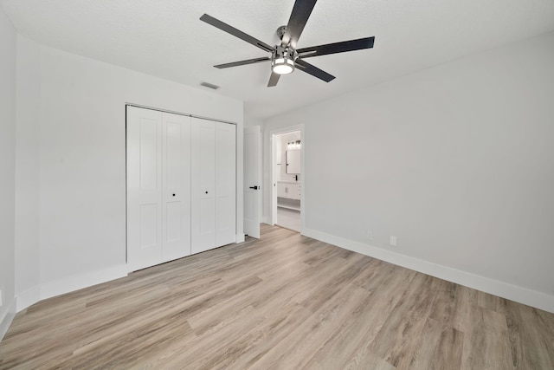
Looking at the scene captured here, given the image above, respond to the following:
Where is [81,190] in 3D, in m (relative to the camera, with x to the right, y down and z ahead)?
(-2.22, 0.06, 2.36)

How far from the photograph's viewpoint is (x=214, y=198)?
11.5 ft

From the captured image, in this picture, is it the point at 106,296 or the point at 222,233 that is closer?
the point at 106,296

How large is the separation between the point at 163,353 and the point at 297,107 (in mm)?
4123

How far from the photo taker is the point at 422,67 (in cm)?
261

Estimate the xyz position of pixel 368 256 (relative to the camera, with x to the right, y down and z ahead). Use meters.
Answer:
(1.43, 1.12, 3.24)

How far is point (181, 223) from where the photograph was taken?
3143 mm

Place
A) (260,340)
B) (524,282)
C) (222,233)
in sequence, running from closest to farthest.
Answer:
(260,340) < (524,282) < (222,233)

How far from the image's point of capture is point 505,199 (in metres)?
2.19

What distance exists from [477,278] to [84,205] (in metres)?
4.56

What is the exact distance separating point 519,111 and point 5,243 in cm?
495

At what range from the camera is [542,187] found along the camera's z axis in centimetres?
202

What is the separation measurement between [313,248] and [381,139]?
6.77 ft

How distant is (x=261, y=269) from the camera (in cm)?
280

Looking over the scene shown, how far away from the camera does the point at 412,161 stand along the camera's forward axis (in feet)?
9.29

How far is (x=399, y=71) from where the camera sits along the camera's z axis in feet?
8.91

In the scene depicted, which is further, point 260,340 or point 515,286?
point 515,286

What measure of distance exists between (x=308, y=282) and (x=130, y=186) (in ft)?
8.41

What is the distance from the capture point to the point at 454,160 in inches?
98.2

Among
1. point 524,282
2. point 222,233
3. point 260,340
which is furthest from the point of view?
point 222,233

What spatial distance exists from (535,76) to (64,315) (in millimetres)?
5052

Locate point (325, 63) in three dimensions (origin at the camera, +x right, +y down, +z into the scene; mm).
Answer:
(588, -1456, 2488)
